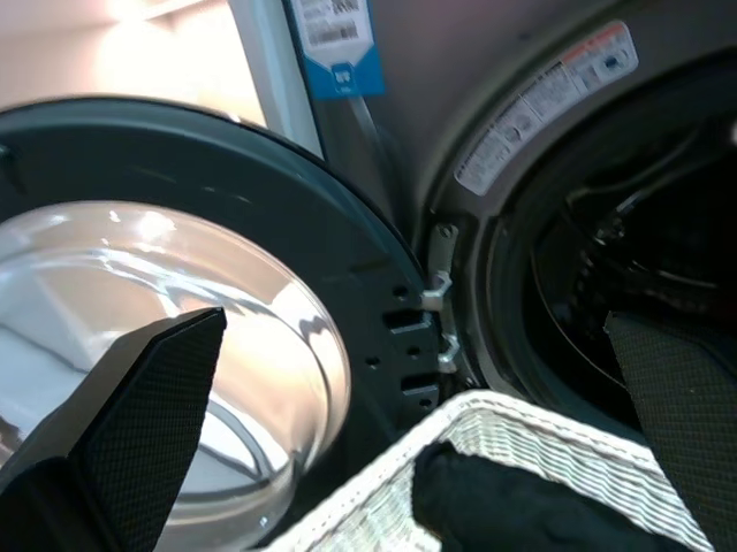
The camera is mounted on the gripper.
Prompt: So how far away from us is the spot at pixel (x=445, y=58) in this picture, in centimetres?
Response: 25 centimetres.

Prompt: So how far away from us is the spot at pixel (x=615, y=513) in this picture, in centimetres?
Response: 28 centimetres.

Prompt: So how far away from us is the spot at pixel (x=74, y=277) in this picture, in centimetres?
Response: 26 centimetres.

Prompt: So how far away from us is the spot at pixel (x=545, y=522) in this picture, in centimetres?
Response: 28 centimetres.

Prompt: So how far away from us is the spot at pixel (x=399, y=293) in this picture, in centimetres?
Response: 32 centimetres.

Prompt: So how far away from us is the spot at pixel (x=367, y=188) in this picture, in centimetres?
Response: 33 centimetres.

